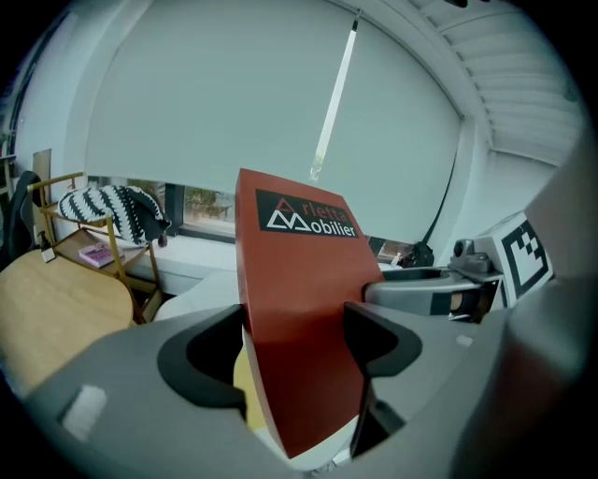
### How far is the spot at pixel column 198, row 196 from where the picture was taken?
84.1 cm

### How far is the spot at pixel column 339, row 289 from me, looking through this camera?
10.0 cm

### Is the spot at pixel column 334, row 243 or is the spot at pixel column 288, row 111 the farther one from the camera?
the spot at pixel column 288, row 111

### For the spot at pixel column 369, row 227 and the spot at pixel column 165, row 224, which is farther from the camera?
the spot at pixel column 369, row 227

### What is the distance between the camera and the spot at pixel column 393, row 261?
136.6 cm

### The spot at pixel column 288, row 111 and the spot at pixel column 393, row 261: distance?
165.6 cm

